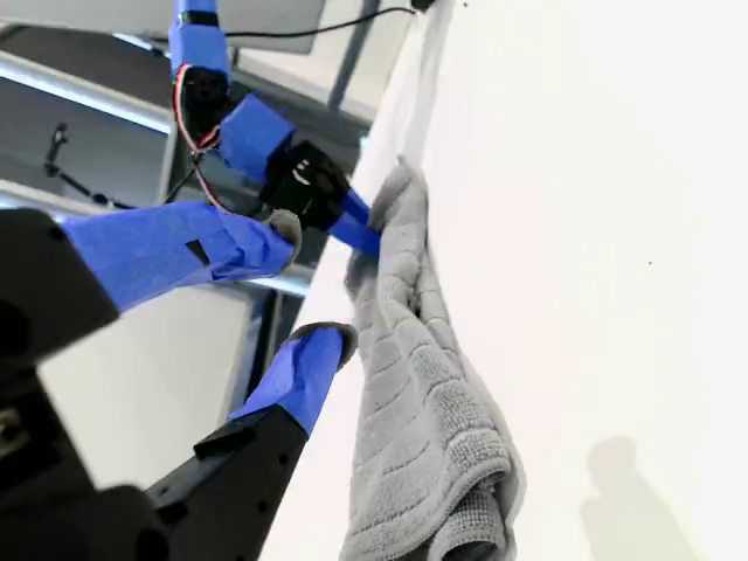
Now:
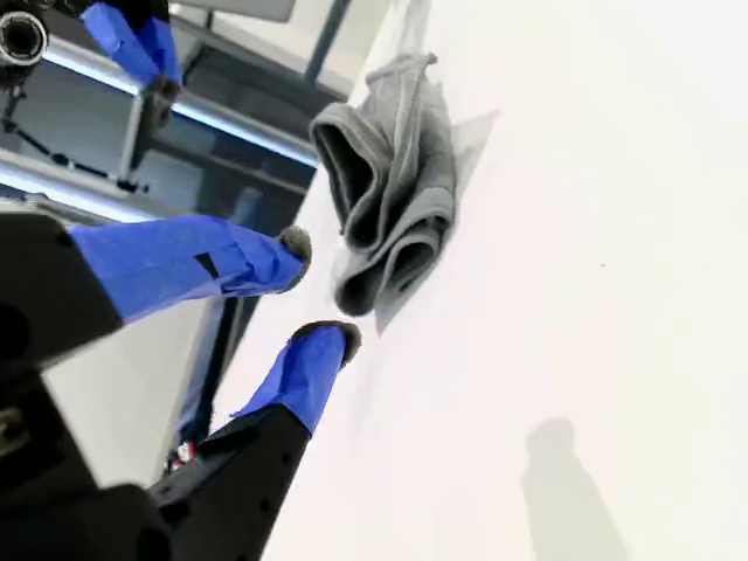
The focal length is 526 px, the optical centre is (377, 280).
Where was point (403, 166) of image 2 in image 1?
moved
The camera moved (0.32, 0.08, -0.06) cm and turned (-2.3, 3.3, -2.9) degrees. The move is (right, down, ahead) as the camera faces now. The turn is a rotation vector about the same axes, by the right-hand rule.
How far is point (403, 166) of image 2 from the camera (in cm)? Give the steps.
Match in image 1: it moved, so can't triangulate
Depth ≈ 26.1 cm
